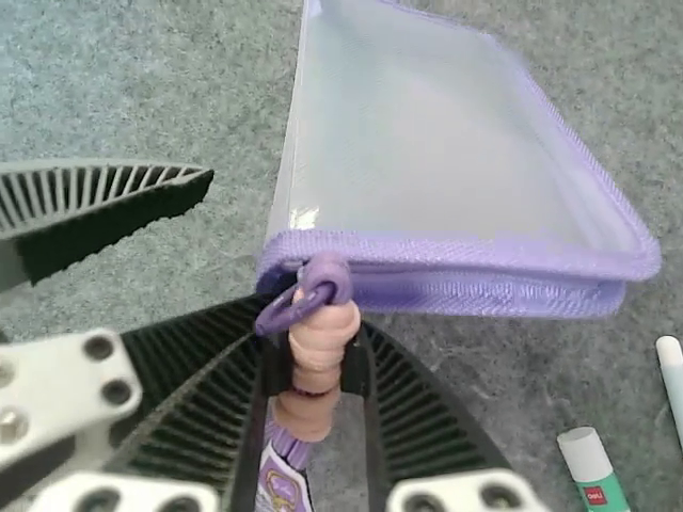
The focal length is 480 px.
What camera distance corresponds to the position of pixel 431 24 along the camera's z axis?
0.320 meters

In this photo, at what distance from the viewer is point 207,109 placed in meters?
0.305

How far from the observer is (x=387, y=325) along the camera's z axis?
0.907 feet

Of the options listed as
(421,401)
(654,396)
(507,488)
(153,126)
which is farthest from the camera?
(153,126)

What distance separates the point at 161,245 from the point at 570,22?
296mm

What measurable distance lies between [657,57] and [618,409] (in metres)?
0.222

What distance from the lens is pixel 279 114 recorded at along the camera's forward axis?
30.4 centimetres

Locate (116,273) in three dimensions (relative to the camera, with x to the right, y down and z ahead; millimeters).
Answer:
(-139, 10, 285)

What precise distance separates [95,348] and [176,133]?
22.8 centimetres

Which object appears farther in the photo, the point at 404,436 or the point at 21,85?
the point at 21,85

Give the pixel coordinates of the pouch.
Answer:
(427,159)

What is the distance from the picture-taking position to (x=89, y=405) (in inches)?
3.64

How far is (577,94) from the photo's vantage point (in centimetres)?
30.5

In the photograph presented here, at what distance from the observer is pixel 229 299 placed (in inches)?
11.07

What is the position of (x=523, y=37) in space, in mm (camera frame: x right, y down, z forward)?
(111, -142, 314)

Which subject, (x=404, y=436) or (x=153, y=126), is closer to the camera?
(x=404, y=436)

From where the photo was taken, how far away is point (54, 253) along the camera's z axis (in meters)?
0.118
